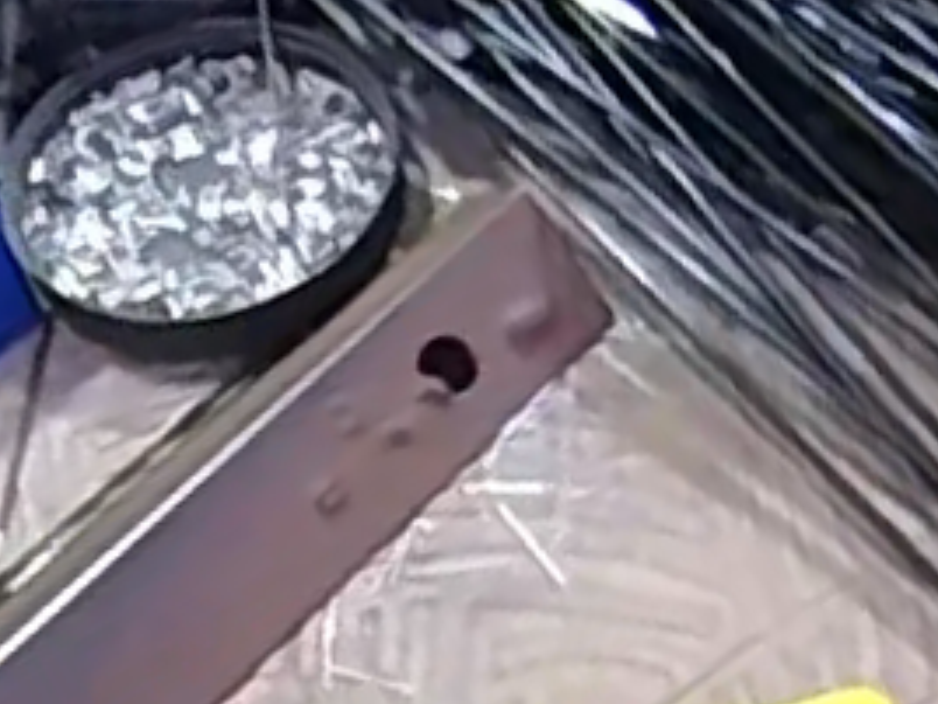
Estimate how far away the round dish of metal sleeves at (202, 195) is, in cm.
45.5
